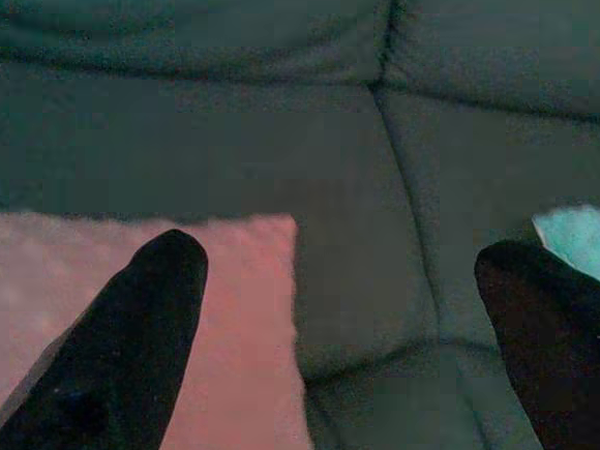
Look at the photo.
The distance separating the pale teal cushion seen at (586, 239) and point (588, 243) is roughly 4 mm.
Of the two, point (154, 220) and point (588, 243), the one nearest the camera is point (154, 220).
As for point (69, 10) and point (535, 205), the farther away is point (535, 205).
